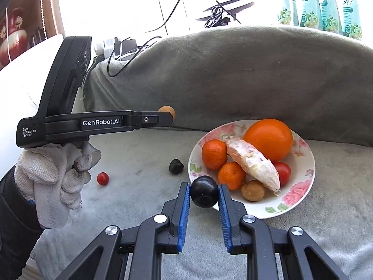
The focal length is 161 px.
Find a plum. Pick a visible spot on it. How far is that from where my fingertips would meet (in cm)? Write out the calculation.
Where the fingertips would meet: at (203, 192), depth: about 12.9 cm
Plum: at (204, 194), depth: about 10.8 cm
Forward = object depth - fingertip depth = 10.8 - 12.9 = -2.1 cm
Right of the fingertips: about 0.0 cm
Down from the fingertips: about -0.4 cm
Total distance = sqrt(forward^2 + right^2 + down^2) = sqrt((-2.1)^2 + 0.0^2 + (-0.4)^2) = 2.1 cm
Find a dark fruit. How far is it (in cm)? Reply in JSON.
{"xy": [176, 166], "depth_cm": 24.8}
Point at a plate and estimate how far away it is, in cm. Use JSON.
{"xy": [300, 189], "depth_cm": 16.1}
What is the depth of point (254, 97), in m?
0.245
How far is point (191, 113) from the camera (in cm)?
30.8
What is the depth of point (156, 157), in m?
0.295
